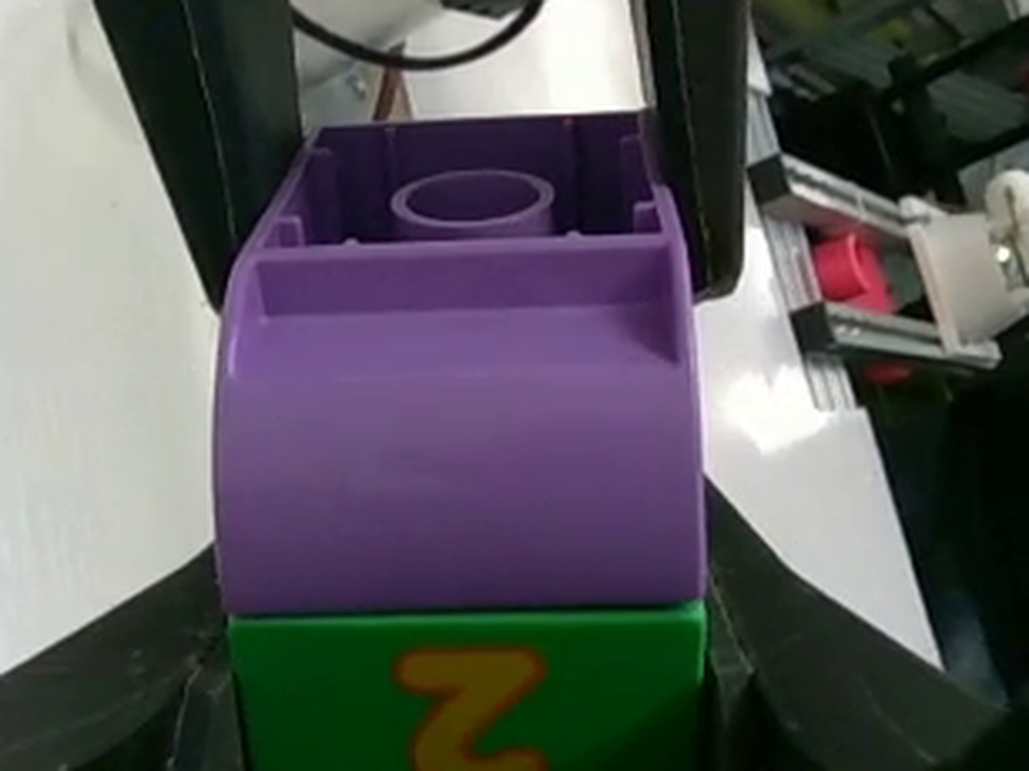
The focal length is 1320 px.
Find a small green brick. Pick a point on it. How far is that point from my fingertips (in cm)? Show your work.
Where the fingertips would meet: pixel (502, 493), depth ~ 14.9 cm
Small green brick: pixel (367, 705), depth ~ 9.2 cm
Forward = object depth - fingertip depth = 9.2 - 14.9 = -5.7 cm
Right of the fingertips ~ -0.7 cm
Down from the fingertips ~ 0.8 cm
Distance = sqrt(forward**2 + right**2 + down**2) = sqrt((-5.7)**2 + (-0.7)**2 + 0.8**2) = 5.8 cm
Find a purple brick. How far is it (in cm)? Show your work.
Location: (457, 393)
Opposite edges: (219, 370), (694, 359)
Span in the image = sqrt((694 - 219)**2 + (370 - 359)**2) = 475 px
Real span ~ 3.2 cm
Depth = focal length * real span / span in the image = 1320 * 3.2 / 475 = 8.9 cm
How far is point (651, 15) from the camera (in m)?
0.10
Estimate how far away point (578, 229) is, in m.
0.12
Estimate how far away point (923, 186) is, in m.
2.36
